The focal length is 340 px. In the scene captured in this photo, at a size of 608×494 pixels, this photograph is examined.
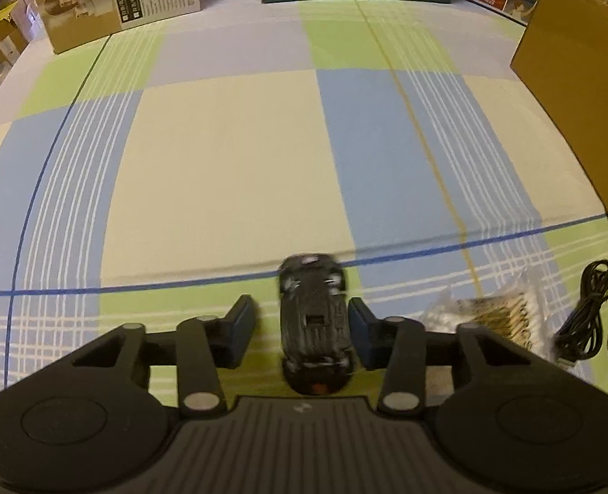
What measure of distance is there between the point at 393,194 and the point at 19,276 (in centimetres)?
25.0

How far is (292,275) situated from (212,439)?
0.362 feet

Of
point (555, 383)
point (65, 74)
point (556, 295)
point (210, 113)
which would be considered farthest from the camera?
point (65, 74)

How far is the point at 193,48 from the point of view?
267 millimetres

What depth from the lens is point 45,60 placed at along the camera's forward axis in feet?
0.856

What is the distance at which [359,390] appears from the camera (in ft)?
0.498

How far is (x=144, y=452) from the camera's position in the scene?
45 mm

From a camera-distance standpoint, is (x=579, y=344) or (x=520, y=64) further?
(x=520, y=64)

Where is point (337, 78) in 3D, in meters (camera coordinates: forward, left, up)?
(0.254, -0.028, 0.138)

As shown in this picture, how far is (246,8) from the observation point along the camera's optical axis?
30.6 cm

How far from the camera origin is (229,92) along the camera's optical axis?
24.0cm

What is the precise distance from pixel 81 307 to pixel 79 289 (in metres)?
0.011

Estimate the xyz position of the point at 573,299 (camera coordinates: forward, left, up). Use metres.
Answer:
(0.179, -0.186, -0.040)

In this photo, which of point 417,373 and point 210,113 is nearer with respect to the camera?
point 417,373

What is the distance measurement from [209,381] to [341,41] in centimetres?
31.6

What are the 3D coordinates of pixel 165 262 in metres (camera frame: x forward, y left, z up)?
(0.178, 0.077, -0.010)

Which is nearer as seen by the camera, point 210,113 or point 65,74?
point 210,113

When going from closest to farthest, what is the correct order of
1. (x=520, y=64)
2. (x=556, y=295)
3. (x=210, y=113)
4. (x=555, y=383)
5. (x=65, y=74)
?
1. (x=555, y=383)
2. (x=556, y=295)
3. (x=210, y=113)
4. (x=65, y=74)
5. (x=520, y=64)

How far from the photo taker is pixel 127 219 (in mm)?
187

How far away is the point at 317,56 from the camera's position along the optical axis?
0.877 ft

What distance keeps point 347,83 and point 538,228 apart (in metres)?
0.187

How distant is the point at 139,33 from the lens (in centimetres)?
28.0

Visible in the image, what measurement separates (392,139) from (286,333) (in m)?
0.157
